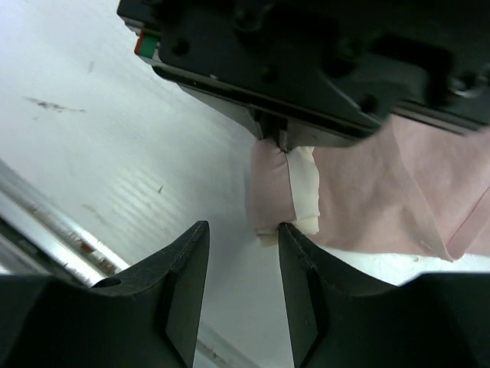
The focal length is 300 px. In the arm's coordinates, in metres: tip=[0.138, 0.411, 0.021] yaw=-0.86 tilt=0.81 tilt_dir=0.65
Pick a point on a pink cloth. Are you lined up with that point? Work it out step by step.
Pink cloth: at (407, 191)
Going straight down, the gripper lands at: (235, 215)
Offset right in the image ~ 0.100 m
Offset up in the image ~ 0.013 m
Image right, in the arm's axes = (cos(yaw), sin(yaw)) = (cos(-0.86), sin(-0.86)) = (0.652, -0.758)
Image up, in the arm's axes = (-sin(yaw), cos(yaw)) = (0.758, 0.652)
Move = offset right * image right + offset up * image up = 0.100 * (0.652, -0.758) + 0.013 * (0.758, 0.652) = (0.075, -0.067) m
New position = tip + move = (0.138, 0.411) + (0.075, -0.067) = (0.213, 0.344) m
Distance to move = sqrt(0.075**2 + (-0.067)**2) = 0.101 m
Lined up (within 0.02 m)? 0.101 >= 0.02, so no
